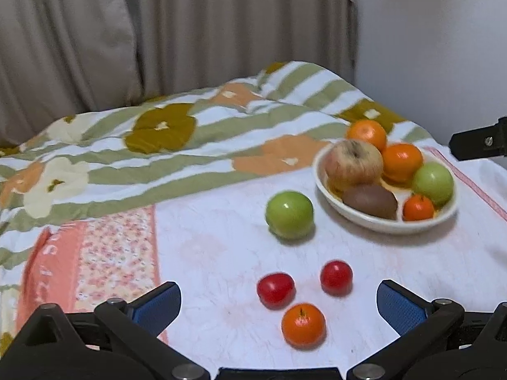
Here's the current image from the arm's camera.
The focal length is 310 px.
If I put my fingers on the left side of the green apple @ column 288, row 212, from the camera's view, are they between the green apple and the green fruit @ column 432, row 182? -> no
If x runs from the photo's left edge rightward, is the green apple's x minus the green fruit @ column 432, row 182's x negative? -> yes
